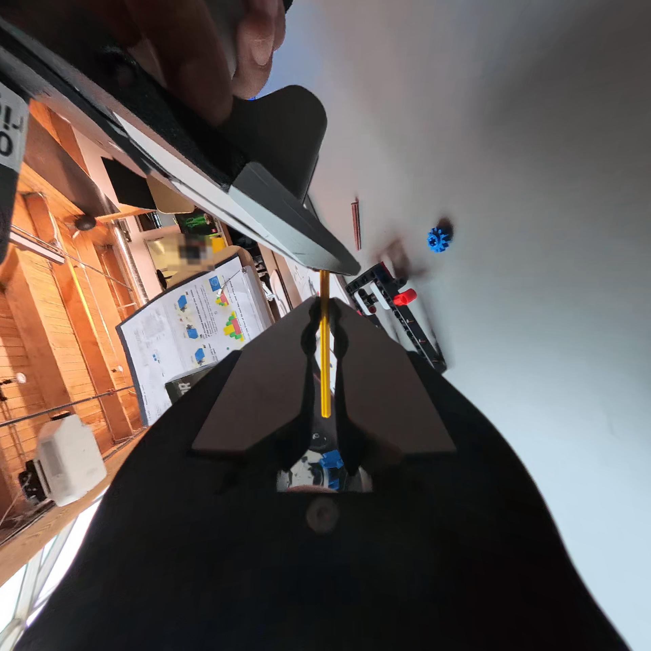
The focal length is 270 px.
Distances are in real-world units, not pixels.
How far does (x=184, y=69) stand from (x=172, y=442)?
119mm

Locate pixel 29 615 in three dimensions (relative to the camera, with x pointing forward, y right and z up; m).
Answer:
(3.110, -3.372, -3.299)

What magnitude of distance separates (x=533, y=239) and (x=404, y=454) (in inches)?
4.06

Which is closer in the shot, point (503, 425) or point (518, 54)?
point (518, 54)

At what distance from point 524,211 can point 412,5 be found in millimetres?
108

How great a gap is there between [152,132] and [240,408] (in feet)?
0.285

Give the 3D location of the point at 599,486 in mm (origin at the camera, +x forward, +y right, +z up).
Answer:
(119, 119, -70)

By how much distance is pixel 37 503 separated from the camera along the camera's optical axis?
2.665 m

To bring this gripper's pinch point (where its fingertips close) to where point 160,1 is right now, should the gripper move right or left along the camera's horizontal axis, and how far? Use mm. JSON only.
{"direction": "left", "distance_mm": 51}

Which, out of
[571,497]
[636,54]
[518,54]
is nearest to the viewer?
[636,54]

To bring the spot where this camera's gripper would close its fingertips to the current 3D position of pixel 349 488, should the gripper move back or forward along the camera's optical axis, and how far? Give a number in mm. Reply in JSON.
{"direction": "forward", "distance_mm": 381}

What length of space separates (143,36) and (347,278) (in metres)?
0.217

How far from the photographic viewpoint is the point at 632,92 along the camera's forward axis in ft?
0.246

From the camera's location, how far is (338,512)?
0.051 metres

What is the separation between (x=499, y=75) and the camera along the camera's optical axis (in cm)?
10.2

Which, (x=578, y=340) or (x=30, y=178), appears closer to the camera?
(x=578, y=340)

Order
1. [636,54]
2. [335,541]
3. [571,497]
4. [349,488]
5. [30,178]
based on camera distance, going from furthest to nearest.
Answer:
1. [30,178]
2. [349,488]
3. [571,497]
4. [636,54]
5. [335,541]

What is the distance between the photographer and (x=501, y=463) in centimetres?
6.2

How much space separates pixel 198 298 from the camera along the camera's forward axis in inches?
24.83

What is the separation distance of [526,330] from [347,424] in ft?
0.346

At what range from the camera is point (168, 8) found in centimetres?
8.7

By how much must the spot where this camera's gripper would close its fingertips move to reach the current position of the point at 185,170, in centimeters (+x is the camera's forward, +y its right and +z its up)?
(-5.2, -5.1, 4.2)

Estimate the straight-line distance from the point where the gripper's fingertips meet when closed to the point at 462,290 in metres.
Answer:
0.077

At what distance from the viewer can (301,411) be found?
74mm

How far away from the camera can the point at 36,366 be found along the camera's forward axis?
3.713 meters

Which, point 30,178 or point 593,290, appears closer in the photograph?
point 593,290

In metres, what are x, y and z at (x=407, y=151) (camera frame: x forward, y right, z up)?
(0.155, 0.047, 0.099)
